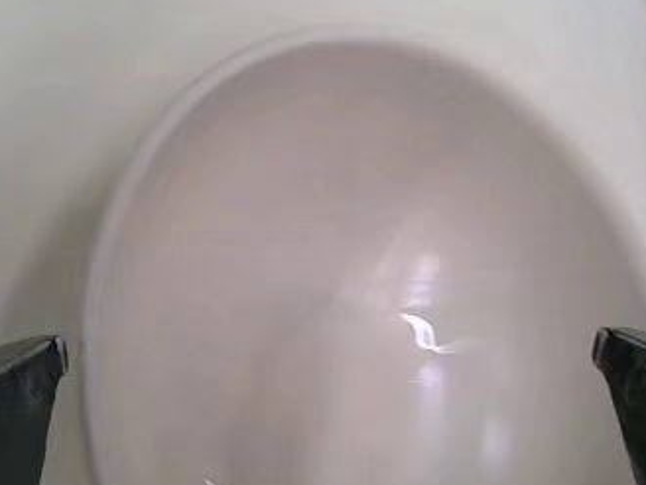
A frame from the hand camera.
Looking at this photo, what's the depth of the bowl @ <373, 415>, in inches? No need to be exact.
~7 inches
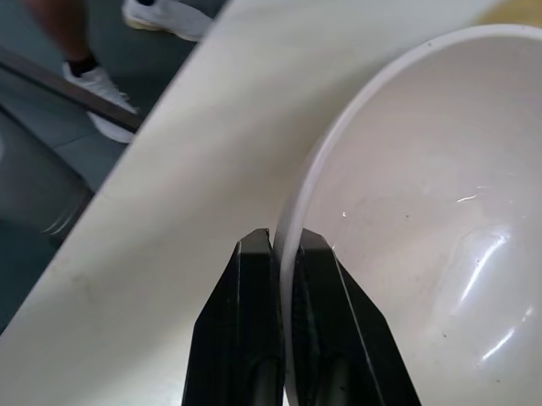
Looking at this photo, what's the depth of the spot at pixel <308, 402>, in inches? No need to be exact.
~3 inches
